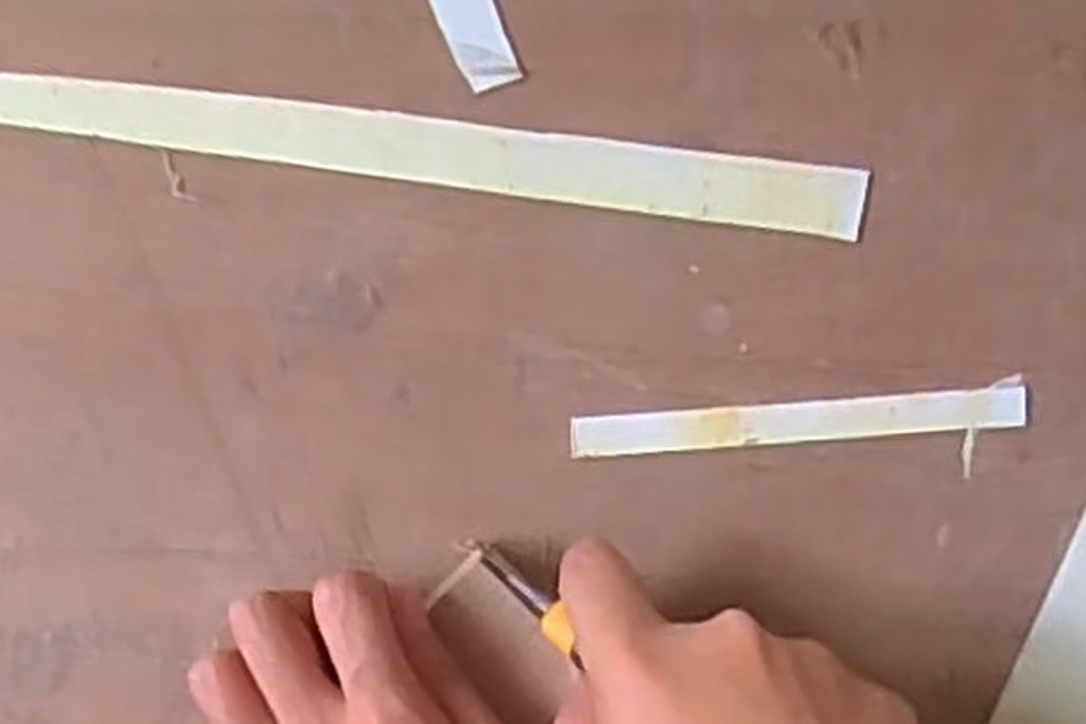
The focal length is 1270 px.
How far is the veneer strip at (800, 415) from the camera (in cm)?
36.4
